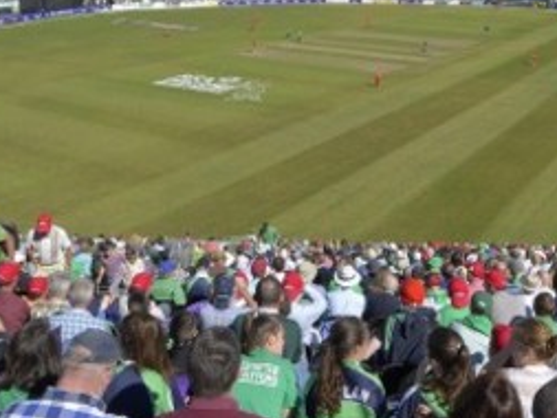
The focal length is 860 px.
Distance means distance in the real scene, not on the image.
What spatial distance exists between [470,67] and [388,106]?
15.9 meters

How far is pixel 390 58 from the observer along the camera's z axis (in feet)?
203

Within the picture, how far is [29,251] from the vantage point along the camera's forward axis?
1734 centimetres

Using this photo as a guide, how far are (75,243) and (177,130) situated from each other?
62.8 ft

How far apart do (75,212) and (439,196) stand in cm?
1278

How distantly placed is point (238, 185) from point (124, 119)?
42.0ft

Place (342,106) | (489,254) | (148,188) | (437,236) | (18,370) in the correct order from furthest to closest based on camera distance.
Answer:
(342,106), (148,188), (437,236), (489,254), (18,370)

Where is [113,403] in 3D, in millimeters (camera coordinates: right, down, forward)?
(-1190, 1409, 6432)

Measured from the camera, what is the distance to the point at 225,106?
4593 cm

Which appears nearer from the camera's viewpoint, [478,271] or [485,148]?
[478,271]

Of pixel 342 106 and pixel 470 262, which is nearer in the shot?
pixel 470 262

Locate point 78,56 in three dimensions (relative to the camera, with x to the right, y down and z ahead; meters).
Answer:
(-14.94, -11.50, 65.14)

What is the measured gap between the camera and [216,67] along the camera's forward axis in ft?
193

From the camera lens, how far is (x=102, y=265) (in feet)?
57.9

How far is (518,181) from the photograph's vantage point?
32411 millimetres

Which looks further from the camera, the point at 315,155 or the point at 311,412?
the point at 315,155

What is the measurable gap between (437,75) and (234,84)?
13.2 metres

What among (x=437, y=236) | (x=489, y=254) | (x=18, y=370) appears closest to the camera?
(x=18, y=370)

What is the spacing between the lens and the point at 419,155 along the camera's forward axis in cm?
3609

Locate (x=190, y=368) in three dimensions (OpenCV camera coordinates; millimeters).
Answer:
(-525, 958, 5302)

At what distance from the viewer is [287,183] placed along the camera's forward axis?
32.5 m

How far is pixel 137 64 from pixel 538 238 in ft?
129

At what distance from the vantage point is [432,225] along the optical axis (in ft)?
92.4
